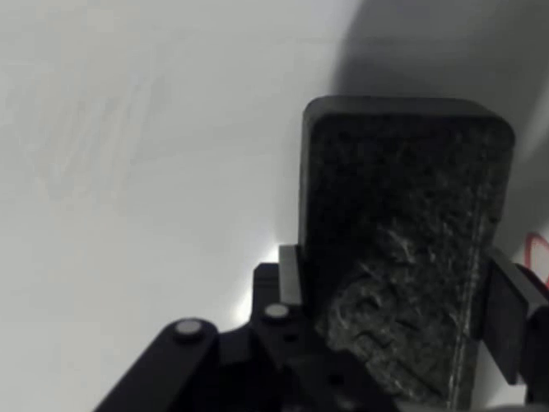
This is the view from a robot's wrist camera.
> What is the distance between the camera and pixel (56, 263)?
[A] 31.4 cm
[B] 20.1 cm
[B]
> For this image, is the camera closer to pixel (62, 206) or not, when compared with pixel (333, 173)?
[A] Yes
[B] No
[B]
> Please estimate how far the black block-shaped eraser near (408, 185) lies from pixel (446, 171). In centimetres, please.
1.0 cm
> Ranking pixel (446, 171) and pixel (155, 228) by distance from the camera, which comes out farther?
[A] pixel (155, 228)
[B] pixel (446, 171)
[A]
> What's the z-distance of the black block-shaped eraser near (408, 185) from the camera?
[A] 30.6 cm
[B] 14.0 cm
[B]
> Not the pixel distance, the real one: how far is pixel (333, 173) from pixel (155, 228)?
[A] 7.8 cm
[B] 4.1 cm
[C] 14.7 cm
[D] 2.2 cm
[A]
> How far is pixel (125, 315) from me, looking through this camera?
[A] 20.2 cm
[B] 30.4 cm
[A]
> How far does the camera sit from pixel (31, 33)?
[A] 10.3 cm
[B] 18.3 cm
[B]
